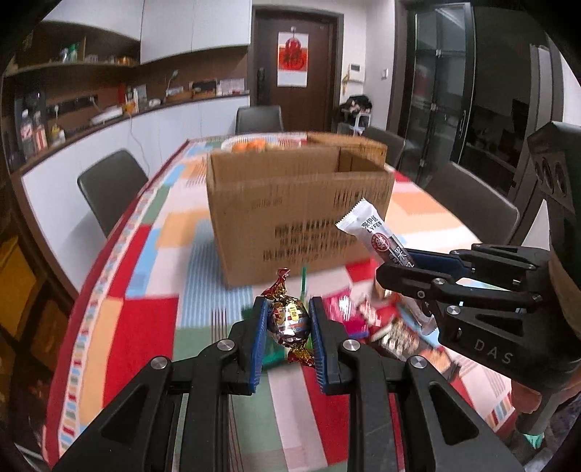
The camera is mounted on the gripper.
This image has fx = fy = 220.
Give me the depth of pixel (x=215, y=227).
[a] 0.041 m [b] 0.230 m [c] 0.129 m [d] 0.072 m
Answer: [b]
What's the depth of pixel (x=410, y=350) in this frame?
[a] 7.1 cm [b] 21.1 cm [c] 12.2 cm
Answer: [b]
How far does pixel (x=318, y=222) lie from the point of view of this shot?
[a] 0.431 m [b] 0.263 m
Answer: [b]
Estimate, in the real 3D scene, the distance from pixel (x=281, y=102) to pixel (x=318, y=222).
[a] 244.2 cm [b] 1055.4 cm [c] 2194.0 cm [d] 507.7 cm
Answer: [a]
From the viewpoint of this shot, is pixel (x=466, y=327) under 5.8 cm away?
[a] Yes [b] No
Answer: [b]
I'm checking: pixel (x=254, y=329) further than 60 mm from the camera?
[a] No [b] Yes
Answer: [b]
